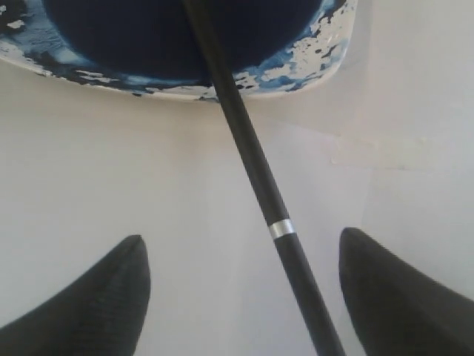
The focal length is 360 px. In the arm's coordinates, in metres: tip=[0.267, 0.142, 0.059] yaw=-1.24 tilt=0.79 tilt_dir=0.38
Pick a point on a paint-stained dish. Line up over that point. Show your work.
Paint-stained dish: at (58, 38)
Going straight down, the gripper lands at: (240, 285)
Gap right in the picture ≈ -0.118 m
Gap up in the picture ≈ 0.147 m
Picture right, in the arm's axes = (cos(yaw), sin(yaw)) = (cos(-1.24), sin(-1.24)) = (0.325, -0.946)
Picture up, in the arm's axes = (-sin(yaw), cos(yaw)) = (0.946, 0.325)
Move = gap right × picture right + gap up × picture up = -0.118 × (0.325, -0.946) + 0.147 × (0.946, 0.325) = (0.101, 0.159) m
Goal = tip + move = (0.267, 0.142) + (0.101, 0.159) = (0.368, 0.301) m
Length of the move = √(0.101² + 0.159²) = 0.188 m
Already lined up (within 0.02 m)? 0.188 ≥ 0.02, so no
